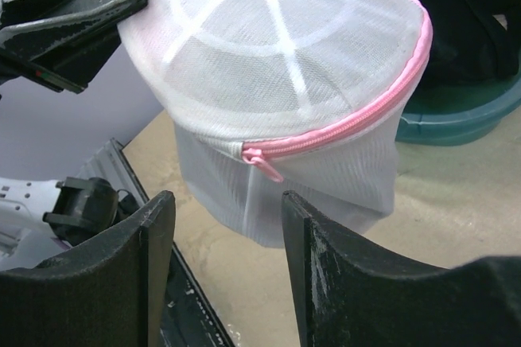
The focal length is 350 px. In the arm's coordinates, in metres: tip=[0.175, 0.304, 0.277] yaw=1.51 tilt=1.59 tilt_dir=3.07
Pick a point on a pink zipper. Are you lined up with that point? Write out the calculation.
Pink zipper: pixel (258, 151)
Spot straight below the gripper: (371, 332)
Offset right in the image: about 0.018 m (as if seen from straight overhead; perspective puts the point's pixel left of the landing spot)
Offset up in the image: about 0.014 m
Image right, in the arm's axes = (cos(yaw), sin(yaw)) = (cos(1.51), sin(1.51)) = (0.061, 0.998)
Image up, in the arm's axes = (-sin(yaw), cos(yaw)) = (-0.998, 0.061)
Move = offset right * image right + offset up * image up = 0.018 * (0.061, 0.998) + 0.014 * (-0.998, 0.061) = (-0.013, 0.019) m
Target = tip + move = (0.175, 0.304) + (-0.013, 0.019) = (0.162, 0.323) m
Length of the move = sqrt((-0.013)^2 + 0.019^2) = 0.023 m
Lined up (within 0.02 m)? 0.023 >= 0.02, so no
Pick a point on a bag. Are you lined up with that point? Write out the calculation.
Bag: pixel (277, 52)
Spot straight below the gripper: (371, 332)
Offset right in the image: about 0.039 m (as if seen from straight overhead; perspective puts the point's pixel left of the landing spot)
Offset up in the image: about 0.044 m
Image right, in the arm's axes = (cos(yaw), sin(yaw)) = (cos(1.51), sin(1.51)) = (0.061, 0.998)
Image up, in the arm's axes = (-sin(yaw), cos(yaw)) = (-0.998, 0.061)
Move = offset right * image right + offset up * image up = 0.039 * (0.061, 0.998) + 0.044 * (-0.998, 0.061) = (-0.042, 0.042) m
Target = tip + move = (0.175, 0.304) + (-0.042, 0.042) = (0.133, 0.346) m
Length of the move = sqrt((-0.042)^2 + 0.042^2) = 0.059 m
Lined up (within 0.02 m)? 0.059 >= 0.02, so no
